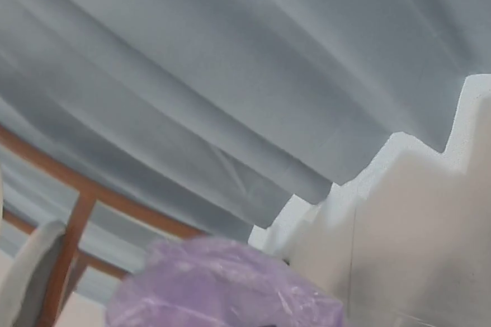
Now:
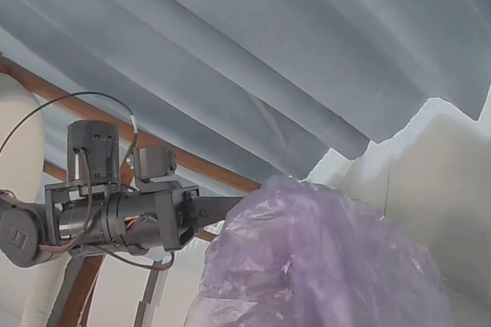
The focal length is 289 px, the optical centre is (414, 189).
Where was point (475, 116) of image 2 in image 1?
[441, 149]
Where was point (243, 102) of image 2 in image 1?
[199, 147]
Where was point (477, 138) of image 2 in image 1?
[446, 173]
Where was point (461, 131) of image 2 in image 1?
[429, 167]
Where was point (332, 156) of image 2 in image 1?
[295, 203]
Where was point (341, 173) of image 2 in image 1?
[308, 219]
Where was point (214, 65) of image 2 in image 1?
[161, 108]
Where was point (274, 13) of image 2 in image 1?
[219, 50]
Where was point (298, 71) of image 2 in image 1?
[248, 112]
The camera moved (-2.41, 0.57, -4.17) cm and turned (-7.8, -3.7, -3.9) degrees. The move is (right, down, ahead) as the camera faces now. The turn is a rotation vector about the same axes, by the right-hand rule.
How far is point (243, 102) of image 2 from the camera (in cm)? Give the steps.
Match in image 1: (199, 147)
Lens distortion: too large to triangulate
Depth ~ 51.1 cm
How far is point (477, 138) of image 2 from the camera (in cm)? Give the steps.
Match in image 1: (446, 173)
Lens distortion: small
Corrected for the turn = (446, 173) rotated by (7.8, 3.7, 3.9) degrees = (468, 136)
Parallax in x = 468 - 477 = -9 px, too small to triangulate
Depth ~ 43.9 cm
